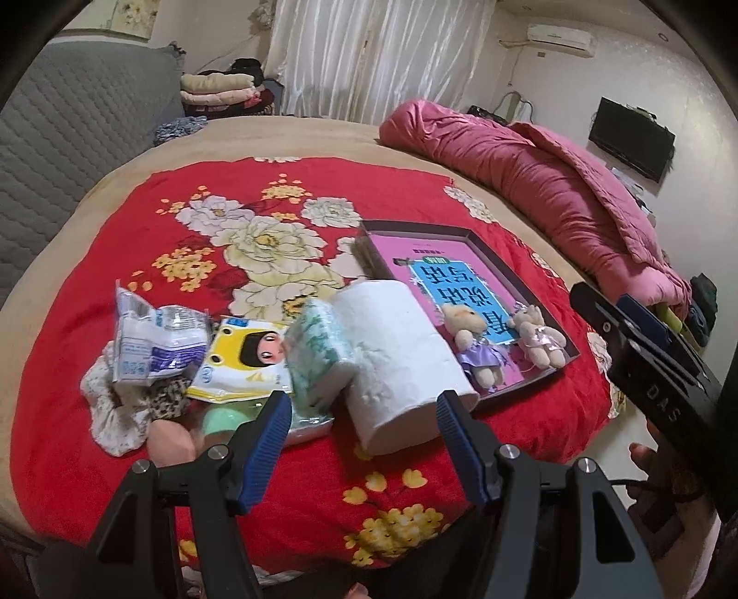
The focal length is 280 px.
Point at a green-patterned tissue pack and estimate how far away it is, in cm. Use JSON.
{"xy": [318, 355], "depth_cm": 18.6}
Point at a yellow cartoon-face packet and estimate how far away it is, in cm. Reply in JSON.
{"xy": [244, 359], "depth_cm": 20.6}
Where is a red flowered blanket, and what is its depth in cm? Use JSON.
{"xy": [139, 239], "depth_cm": 32.1}
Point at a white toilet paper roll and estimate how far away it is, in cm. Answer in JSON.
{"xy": [396, 355], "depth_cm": 18.7}
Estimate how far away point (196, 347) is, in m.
0.200
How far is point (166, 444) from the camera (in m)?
0.144
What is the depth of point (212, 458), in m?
0.070
